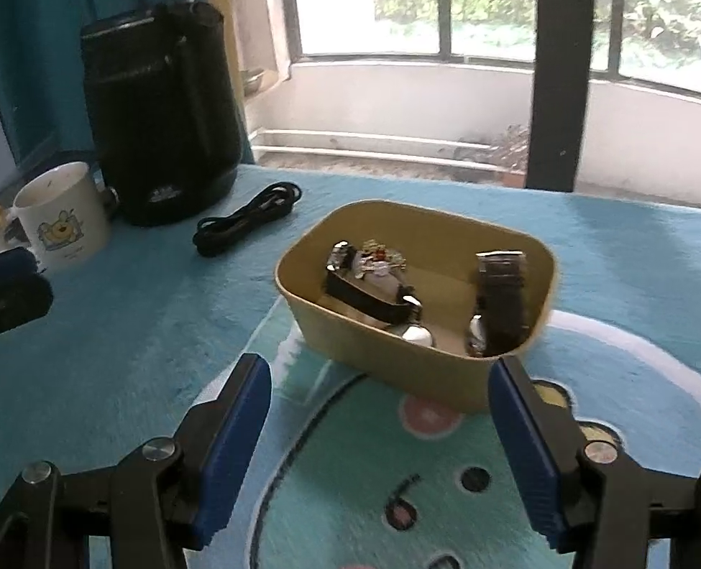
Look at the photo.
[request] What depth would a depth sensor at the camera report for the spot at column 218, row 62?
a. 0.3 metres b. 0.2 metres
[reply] a. 0.3 metres
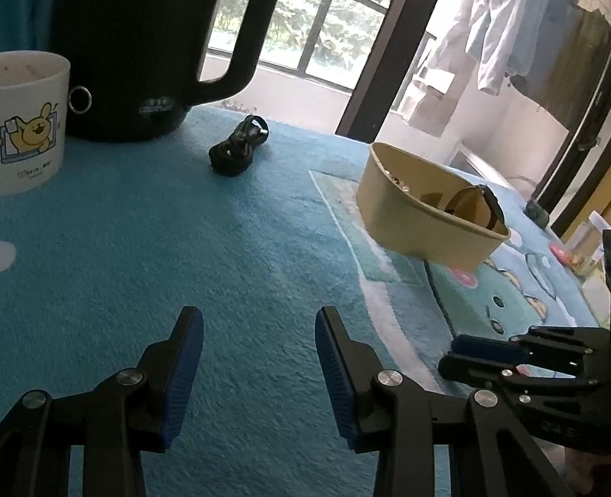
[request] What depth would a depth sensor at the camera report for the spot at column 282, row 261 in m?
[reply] 0.2 metres.
